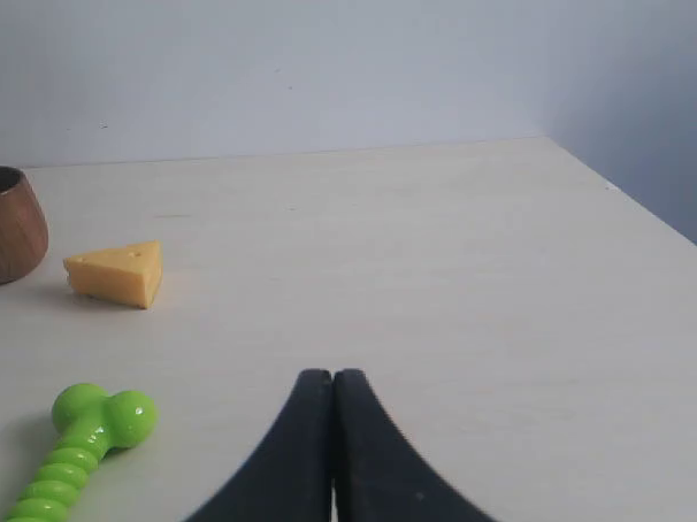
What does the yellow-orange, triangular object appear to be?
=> A wedge of cheese
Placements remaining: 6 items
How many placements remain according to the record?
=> There are 6 items remaining to be placed.
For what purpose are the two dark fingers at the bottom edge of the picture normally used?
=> Gripping and picking up objects
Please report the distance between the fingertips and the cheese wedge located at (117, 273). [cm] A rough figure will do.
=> roughly 34 cm
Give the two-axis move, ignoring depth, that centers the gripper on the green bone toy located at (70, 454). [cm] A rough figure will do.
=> 13 cm left; 12 cm down
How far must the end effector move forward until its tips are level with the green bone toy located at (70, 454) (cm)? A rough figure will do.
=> roughly 14 cm
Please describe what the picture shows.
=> The picture shows a pale tabletop with a yellow-orange cheese wedge, a bright green bone-shaped toy and part of a rounded brown vessel on the left, with two dark gripper fingers at the bottom edge.
